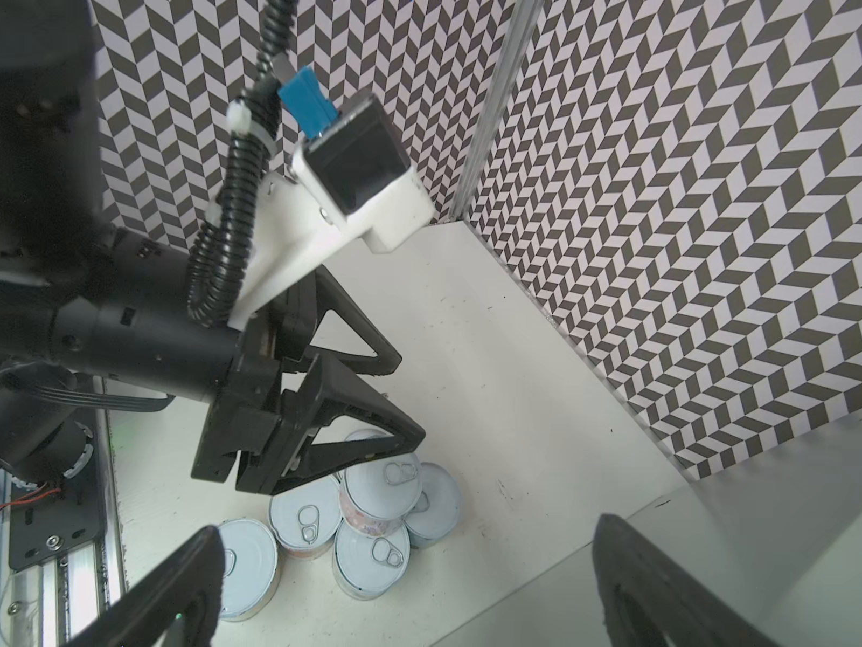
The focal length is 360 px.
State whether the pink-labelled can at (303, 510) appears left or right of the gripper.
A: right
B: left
B: left
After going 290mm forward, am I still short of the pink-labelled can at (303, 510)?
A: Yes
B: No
B: No
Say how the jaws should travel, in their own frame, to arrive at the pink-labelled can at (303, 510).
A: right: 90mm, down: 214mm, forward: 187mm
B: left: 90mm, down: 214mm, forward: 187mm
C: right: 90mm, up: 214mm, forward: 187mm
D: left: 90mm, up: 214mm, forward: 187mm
B: left: 90mm, down: 214mm, forward: 187mm
